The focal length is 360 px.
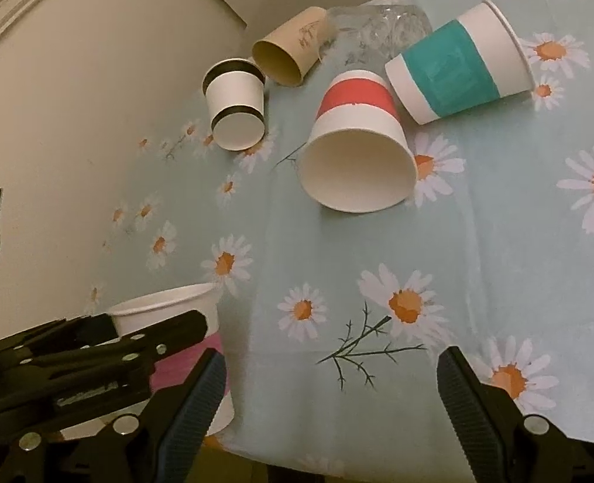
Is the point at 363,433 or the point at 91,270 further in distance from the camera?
the point at 91,270

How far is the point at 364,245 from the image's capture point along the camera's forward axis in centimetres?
23.8

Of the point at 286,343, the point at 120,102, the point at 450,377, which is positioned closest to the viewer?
the point at 450,377

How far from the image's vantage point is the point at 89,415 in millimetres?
115

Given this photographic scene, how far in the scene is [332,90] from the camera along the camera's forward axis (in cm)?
24.3

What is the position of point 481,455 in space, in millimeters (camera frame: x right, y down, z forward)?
(45, 53, 69)

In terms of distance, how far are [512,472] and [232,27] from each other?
1.738m

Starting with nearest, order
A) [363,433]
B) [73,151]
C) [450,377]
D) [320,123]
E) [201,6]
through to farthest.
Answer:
[450,377] < [363,433] < [320,123] < [73,151] < [201,6]

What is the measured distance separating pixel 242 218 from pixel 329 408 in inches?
7.49

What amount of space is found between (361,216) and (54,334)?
222 millimetres

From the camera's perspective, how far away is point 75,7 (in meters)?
0.774

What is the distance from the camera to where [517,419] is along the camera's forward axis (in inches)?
2.73

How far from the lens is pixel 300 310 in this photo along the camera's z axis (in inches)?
9.68

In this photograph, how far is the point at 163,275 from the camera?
373 mm

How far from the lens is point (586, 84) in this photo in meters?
0.178

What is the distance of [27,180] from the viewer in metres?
0.670

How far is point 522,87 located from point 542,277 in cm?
12.5

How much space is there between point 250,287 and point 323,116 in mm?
143

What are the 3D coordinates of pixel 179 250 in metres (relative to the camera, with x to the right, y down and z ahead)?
(-0.126, 0.009, 0.373)

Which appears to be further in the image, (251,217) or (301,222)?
(251,217)

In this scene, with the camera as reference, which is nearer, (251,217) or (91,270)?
(251,217)

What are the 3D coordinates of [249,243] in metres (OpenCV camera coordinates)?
(-0.041, 0.002, 0.308)
